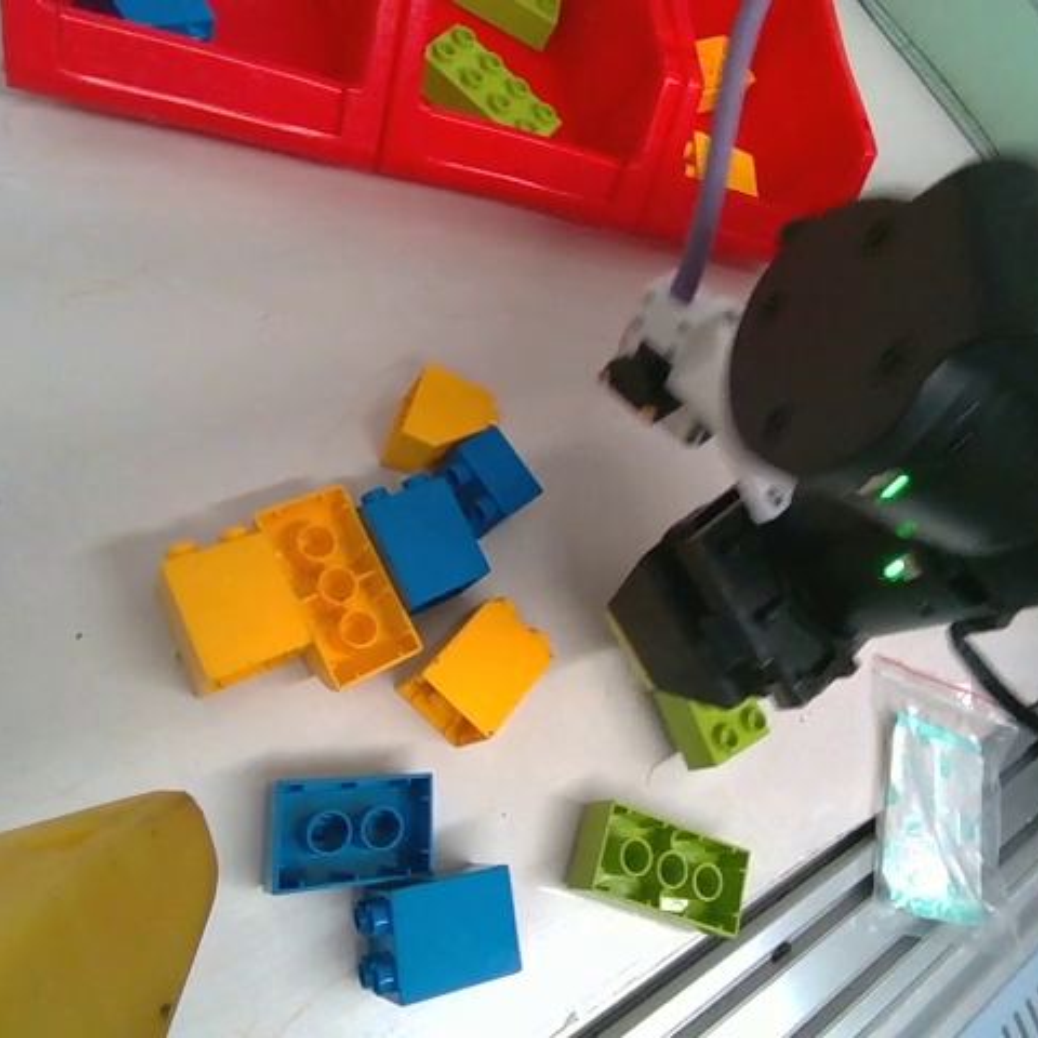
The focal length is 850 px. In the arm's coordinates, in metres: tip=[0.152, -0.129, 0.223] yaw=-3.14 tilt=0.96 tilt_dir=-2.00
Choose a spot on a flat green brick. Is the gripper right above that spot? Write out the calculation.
Flat green brick: pixel (658, 866)
Going straight down, the gripper lands at: (295, 860)
Offset right in the picture ≈ 0.126 m
Offset up in the picture ≈ -0.001 m
Picture right, in the arm's axes = (cos(yaw), sin(yaw)) = (cos(-3.14), sin(-3.14)) = (-1.000, -0.002)
Picture up, in the arm's axes = (-sin(yaw), cos(yaw)) = (0.002, -1.000)
Move = offset right × picture right + offset up × picture up = 0.126 × (-1.000, -0.002) + (-0.001) × (0.002, -1.000) = (-0.126, 0.001) m
New position = tip + move = (0.152, -0.129) + (-0.126, 0.001) = (0.026, -0.128) m
Distance to move = √((-0.126)² + 0.001²) = 0.126 m
Lined up (within 0.02 m)? 0.126 ≥ 0.02, so no
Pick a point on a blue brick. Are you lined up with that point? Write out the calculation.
Blue brick: pixel (446, 520)
Going straight down, the gripper lands at: (295, 860)
Offset right in the picture ≈ 0.033 m
Offset up in the picture ≈ 0.110 m
Picture right, in the arm's axes = (cos(yaw), sin(yaw)) = (cos(-3.14), sin(-3.14)) = (-1.000, -0.002)
Picture up, in the arm's axes = (-sin(yaw), cos(yaw)) = (0.002, -1.000)
Move = offset right × picture right + offset up × picture up = 0.033 × (-1.000, -0.002) + 0.110 × (0.002, -1.000) = (-0.033, -0.110) m
New position = tip + move = (0.152, -0.129) + (-0.033, -0.110) = (0.119, -0.239) m
Distance to move = √((-0.033)² + (-0.110)²) = 0.115 m
Lined up (within 0.02 m)? 0.115 ≥ 0.02, so no
